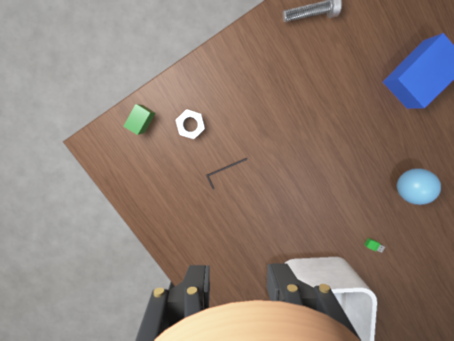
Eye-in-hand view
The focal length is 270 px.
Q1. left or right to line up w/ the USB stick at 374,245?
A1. Looks like right.

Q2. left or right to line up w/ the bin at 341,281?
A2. Looks like right.

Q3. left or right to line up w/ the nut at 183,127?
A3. Looks like left.

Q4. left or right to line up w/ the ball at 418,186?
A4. Looks like right.

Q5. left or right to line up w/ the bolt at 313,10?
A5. Looks like right.

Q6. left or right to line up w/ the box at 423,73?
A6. Looks like right.

